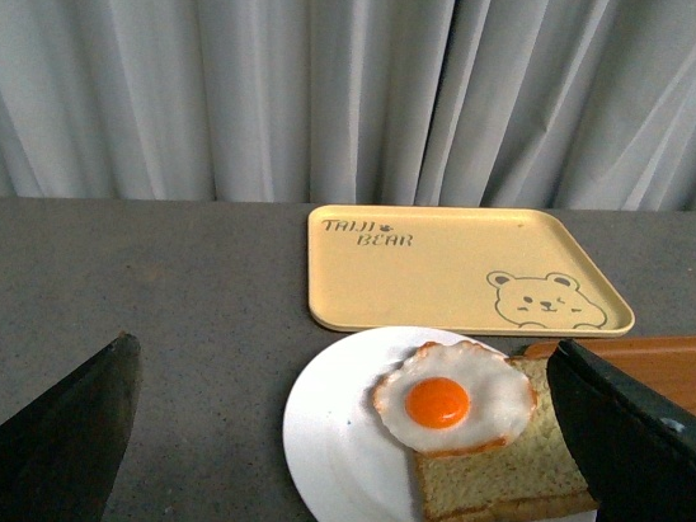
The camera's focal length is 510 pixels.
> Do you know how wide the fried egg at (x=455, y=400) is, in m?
About 0.090 m
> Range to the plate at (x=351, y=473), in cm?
About 33.9 cm
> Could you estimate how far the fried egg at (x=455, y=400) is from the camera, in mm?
About 338 mm
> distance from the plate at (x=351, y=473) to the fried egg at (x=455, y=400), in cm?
About 8.5 cm
